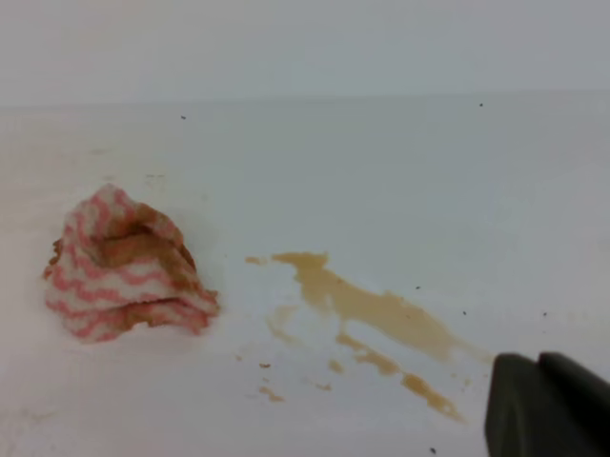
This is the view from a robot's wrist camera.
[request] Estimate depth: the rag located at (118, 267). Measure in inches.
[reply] ~14.3 inches
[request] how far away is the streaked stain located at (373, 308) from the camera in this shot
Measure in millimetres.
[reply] ~412 millimetres
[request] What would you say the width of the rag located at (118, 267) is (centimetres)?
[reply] ~9.6 centimetres
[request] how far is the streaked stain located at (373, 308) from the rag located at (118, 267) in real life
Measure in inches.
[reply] ~6.9 inches
